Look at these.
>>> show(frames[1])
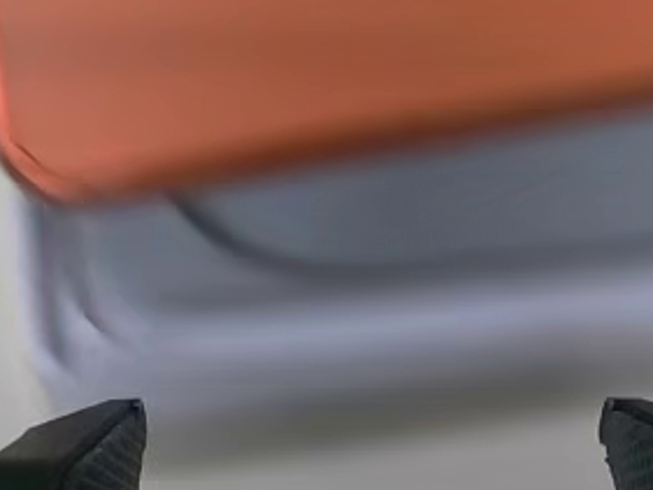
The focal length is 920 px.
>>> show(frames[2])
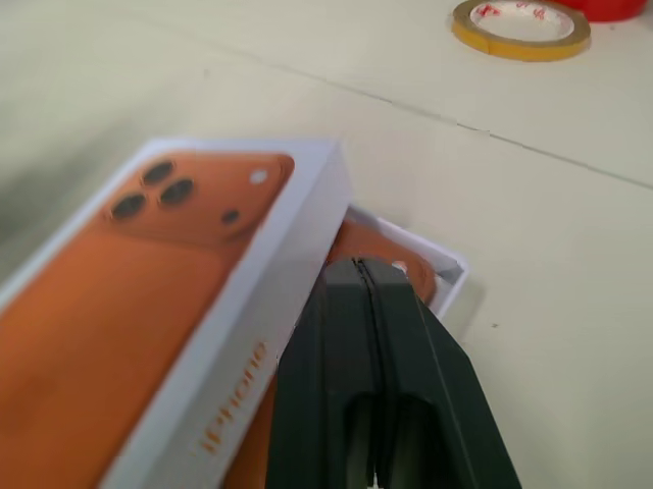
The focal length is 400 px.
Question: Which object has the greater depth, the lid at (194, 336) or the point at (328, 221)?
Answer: The point at (328, 221)

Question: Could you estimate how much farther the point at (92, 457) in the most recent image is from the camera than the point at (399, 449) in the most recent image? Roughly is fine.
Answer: About 3 centimetres

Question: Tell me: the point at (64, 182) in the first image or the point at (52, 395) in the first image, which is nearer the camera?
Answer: The point at (64, 182) in the first image

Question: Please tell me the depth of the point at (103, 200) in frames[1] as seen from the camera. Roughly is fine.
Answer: About 12 centimetres

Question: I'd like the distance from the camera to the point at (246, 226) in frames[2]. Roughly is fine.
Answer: About 13 centimetres

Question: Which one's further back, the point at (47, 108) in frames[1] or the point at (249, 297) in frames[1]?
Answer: The point at (249, 297) in frames[1]

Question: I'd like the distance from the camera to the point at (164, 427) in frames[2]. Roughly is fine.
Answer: About 9 centimetres

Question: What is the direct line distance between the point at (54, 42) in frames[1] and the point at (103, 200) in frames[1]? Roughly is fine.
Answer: About 2 centimetres

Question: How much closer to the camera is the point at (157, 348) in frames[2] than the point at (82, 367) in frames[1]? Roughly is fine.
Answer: 5 centimetres

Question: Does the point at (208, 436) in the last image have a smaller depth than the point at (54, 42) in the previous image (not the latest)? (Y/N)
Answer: Y

